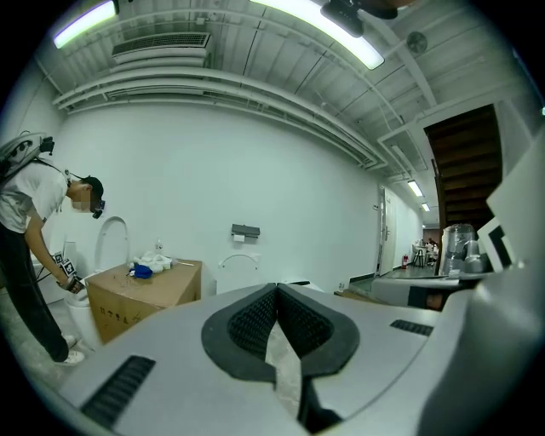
range to the spot at pixel (278, 143) (feet): 5
range to the spot at pixel (256, 99) (feet): 4
range to the spot at pixel (355, 227) (feet): 7
range to the spot at pixel (296, 110) (feet): 4
range to the spot at pixel (371, 180) (feet): 8
range to the spot at pixel (282, 174) (feet): 5
